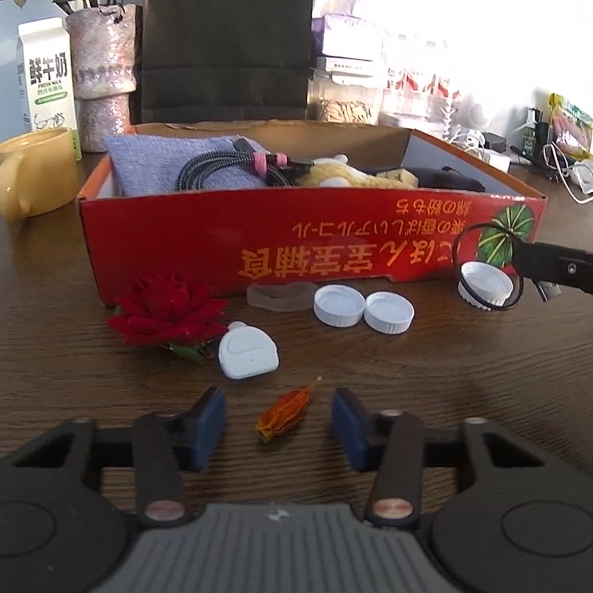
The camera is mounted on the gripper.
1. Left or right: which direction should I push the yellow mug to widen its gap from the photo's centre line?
Left.
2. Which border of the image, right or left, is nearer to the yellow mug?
Left.
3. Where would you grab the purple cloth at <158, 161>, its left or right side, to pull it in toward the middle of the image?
Right.
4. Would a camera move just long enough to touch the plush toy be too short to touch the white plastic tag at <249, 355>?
No.
